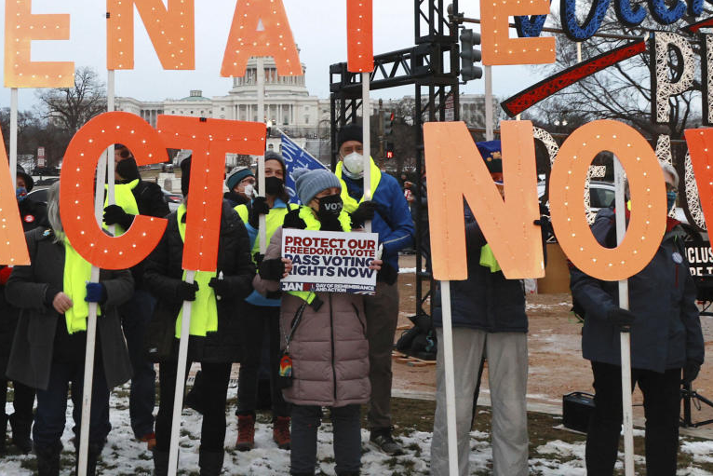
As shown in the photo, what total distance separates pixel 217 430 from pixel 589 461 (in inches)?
80.9

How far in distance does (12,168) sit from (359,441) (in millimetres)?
2433

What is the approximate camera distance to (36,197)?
592 cm

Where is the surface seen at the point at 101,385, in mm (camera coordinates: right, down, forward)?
(-1453, 836, 4661)

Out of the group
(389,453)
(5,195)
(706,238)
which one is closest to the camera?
(5,195)

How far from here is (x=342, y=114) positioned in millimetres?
11590

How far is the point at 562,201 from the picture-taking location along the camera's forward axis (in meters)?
4.42

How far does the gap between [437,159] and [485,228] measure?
453mm

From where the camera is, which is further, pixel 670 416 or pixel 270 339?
pixel 270 339

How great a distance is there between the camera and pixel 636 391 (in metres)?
8.20

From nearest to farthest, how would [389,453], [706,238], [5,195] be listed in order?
[5,195], [389,453], [706,238]

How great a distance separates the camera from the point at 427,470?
17.4 ft

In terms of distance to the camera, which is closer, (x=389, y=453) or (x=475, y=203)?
(x=475, y=203)

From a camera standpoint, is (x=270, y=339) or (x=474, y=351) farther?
(x=270, y=339)

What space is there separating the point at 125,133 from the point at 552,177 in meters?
2.35

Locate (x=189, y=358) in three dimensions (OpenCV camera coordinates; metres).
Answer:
(-0.94, 0.67, 4.62)

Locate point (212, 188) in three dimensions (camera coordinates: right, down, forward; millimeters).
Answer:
(-801, -275, 4503)

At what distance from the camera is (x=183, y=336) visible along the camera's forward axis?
4511mm

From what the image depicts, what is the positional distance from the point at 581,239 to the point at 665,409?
1.07 meters

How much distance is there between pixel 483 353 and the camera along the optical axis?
190 inches

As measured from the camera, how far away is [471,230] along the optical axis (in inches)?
184

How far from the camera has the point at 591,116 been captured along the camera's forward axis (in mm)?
27350

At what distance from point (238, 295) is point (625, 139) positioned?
7.49ft
